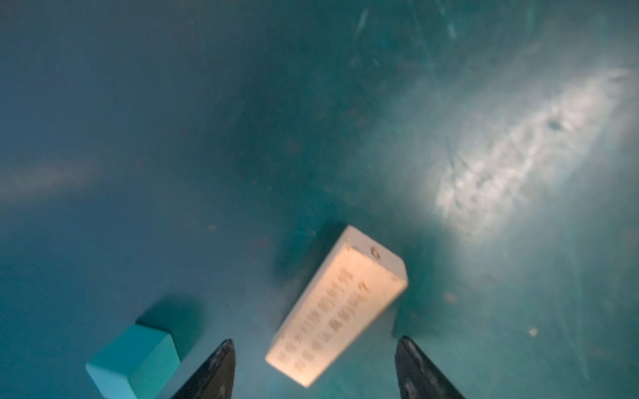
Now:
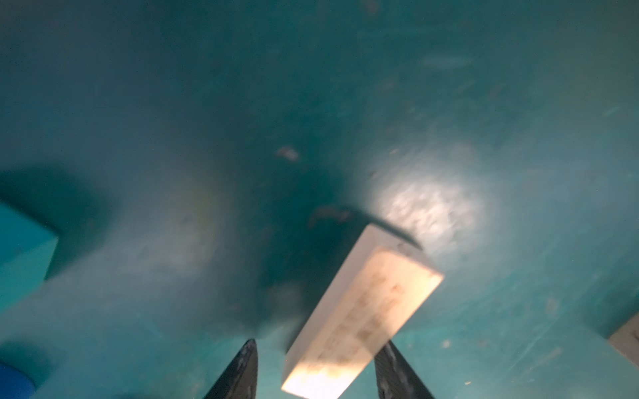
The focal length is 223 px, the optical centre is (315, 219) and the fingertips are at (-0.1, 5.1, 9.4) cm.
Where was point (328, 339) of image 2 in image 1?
[304, 322]
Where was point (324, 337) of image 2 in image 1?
[299, 320]
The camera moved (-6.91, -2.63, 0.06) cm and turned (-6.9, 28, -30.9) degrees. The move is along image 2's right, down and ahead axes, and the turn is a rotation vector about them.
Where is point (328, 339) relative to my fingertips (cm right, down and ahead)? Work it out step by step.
Match in image 1: (304, 322)
Lens distortion: small
With the camera's turn undone = (304, 322) rotated by (6.9, -28, 30.9) degrees = (133, 255)
Shift in x = 133 − 328 = -195 px
Pixels from centre = 133 − 315 = -182 px
Depth = (focal length × move right − pixels from centre × move ahead) / shift = (223 × (-6.91) − (-182) × 0.06) / (-195) = (-1540.93 − (-10.92)) / (-195) = -1530.01 / (-195) = 7.8 cm
Right of the camera ≈ 0.5 cm
Down from the camera ≈ 3.9 cm
From the fingertips = (right, down, depth) − fingertips = (0.5, 3.9, 7.8) − (-0.1, 5.1, 9.4) = (0.6, -1.2, -1.6) cm
Would the fingertips close on that exact spot? maybe
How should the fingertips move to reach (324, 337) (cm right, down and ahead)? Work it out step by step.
Match in image 1: (299, 320)
Lens distortion: small
With the camera's turn undone = (299, 320) rotated by (6.9, -28, 30.9) degrees = (128, 250)
Shift in x = 128 − 324 = -196 px
Pixels from centre = 128 − 315 = -187 px
Depth = (focal length × move right − pixels from centre × move ahead) / shift = (223 × (-6.91) − (-187) × 0.06) / (-196) = (-1540.93 − (-11.22)) / (-196) = -1529.71 / (-196) = 7.8 cm
Right of the camera ≈ 0.3 cm
Down from the camera ≈ 3.8 cm
From the fingertips = (right, down, depth) − fingertips = (0.3, 3.8, 7.8) − (-0.1, 5.1, 9.4) = (0.4, -1.3, -1.6) cm
Would the fingertips close on that exact spot? no
